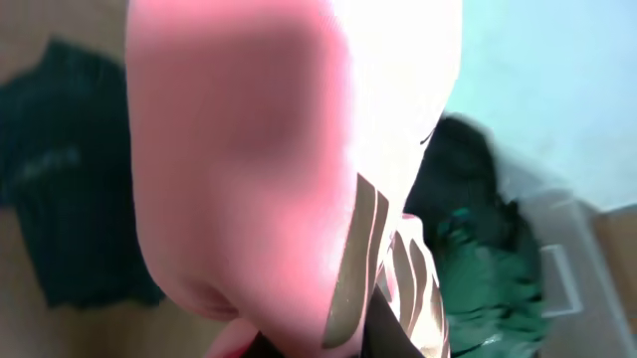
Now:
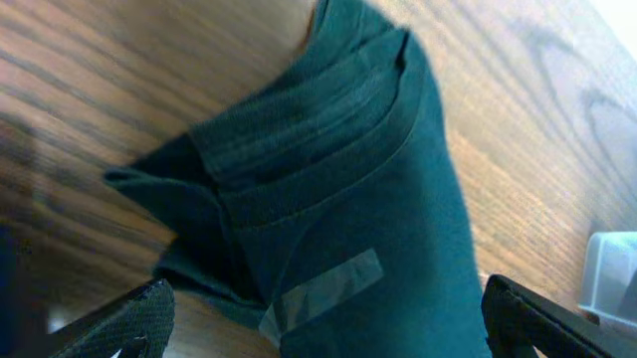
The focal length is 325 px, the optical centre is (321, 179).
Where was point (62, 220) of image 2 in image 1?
out of view
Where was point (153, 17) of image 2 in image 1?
out of view
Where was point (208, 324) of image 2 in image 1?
out of view
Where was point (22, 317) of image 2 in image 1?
out of view
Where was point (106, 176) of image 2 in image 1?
out of view
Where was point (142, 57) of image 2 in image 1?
out of view
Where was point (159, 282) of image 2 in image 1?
on the gripper
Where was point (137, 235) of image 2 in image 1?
out of view
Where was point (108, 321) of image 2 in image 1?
on the gripper
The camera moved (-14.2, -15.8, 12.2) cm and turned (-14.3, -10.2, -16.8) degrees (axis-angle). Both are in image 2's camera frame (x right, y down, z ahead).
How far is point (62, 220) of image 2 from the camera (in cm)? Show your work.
Same point in image 1: out of view, so can't triangulate
Depth by eye ≈ 10.9 cm
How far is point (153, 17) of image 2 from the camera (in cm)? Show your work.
Same point in image 1: out of view, so can't triangulate
Depth by eye ≈ 12.7 cm
